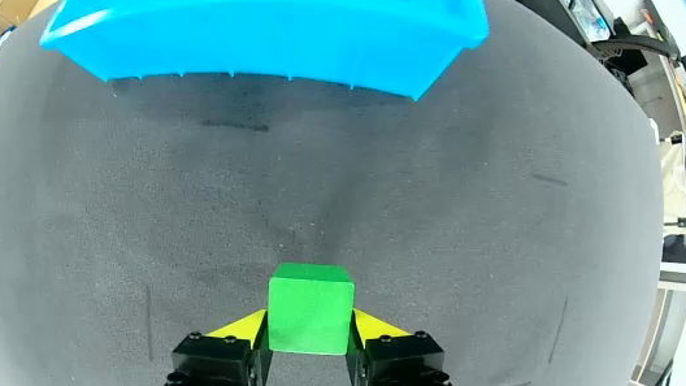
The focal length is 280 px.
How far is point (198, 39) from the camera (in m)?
0.101
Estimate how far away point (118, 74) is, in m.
0.128
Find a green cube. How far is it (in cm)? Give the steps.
Location: (311, 296)
Endpoints: (268, 306), (351, 311)
Size in the image = sqrt((351 - 268)**2 + (311 - 306)**2) = 83 px
Real size ~ 3.1 cm
Depth = focal length * real size / size in the image = 280 * 3.1 / 83 = 10.5 cm
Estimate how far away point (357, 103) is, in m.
0.137
